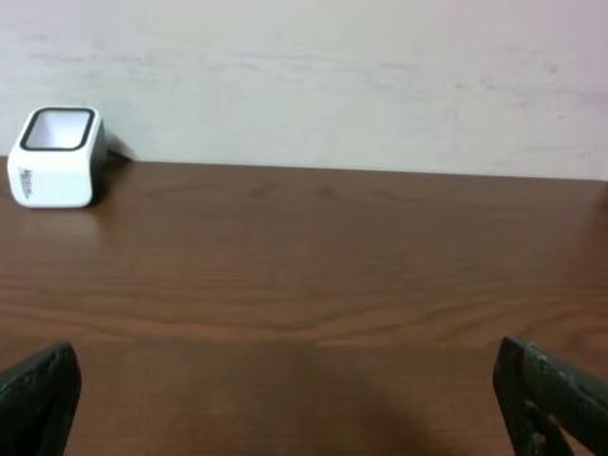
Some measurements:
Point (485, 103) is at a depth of 23 in.
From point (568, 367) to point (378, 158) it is 22 in.
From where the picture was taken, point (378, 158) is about 24 in away.
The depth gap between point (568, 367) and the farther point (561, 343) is 11 in.
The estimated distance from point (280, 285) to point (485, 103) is 16 in.
